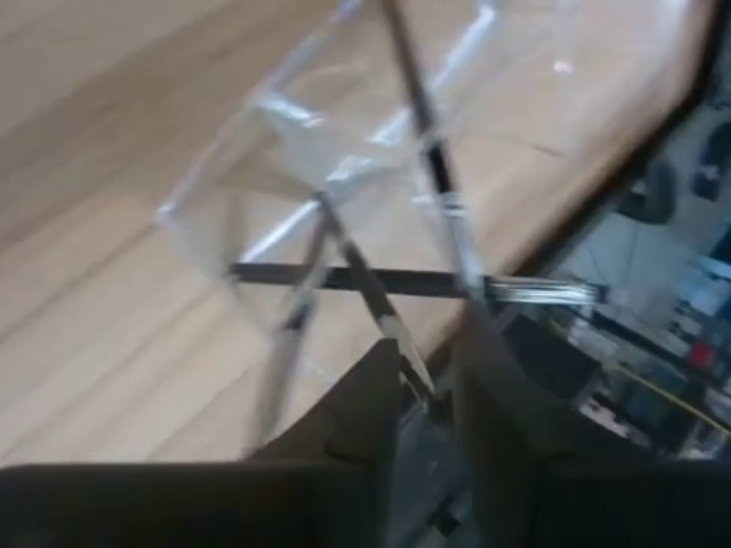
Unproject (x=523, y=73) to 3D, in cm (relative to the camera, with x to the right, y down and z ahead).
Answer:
(8.9, -11.3, 27.5)

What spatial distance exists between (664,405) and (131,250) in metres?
2.881

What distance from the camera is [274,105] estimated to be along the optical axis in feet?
0.606

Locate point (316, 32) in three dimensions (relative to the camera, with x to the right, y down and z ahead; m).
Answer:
(-0.018, -0.088, 0.181)

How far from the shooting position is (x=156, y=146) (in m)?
0.164

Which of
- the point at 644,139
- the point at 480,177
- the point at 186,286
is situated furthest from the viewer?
the point at 644,139

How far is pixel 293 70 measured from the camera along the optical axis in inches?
7.18

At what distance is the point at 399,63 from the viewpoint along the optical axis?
0.214m

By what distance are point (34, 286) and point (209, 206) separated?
0.062 m

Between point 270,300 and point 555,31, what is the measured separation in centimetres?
21.8

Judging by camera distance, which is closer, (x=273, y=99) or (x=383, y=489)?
(x=383, y=489)

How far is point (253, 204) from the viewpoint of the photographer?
7.89 inches

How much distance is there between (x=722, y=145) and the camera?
3.533 m

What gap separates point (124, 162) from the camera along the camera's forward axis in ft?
0.525

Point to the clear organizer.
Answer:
(341, 198)

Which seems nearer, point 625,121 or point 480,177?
point 480,177

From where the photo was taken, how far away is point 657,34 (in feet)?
1.175

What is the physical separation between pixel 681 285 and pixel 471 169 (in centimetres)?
392.9
